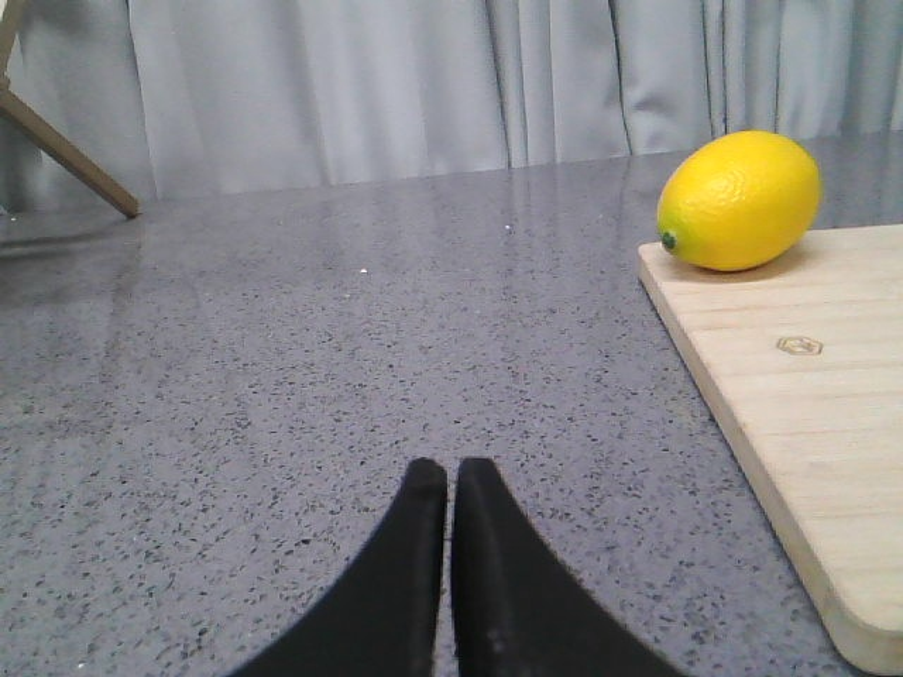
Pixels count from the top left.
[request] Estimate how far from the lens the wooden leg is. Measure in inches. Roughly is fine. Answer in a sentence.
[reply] That's 23 in.
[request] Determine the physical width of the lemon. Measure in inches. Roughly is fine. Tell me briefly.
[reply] 3 in
